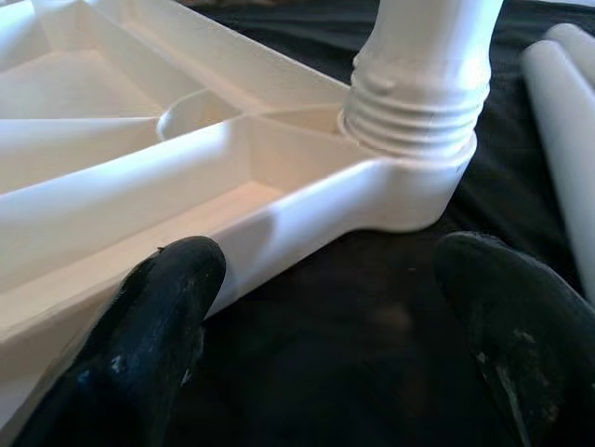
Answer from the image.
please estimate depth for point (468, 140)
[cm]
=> 14.3 centimeters
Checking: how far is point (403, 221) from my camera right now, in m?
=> 0.154 meters
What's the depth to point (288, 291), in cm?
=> 13.5 centimeters
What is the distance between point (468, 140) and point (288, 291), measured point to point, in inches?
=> 3.5 inches
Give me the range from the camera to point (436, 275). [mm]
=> 101 millimeters
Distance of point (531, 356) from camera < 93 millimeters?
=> Yes
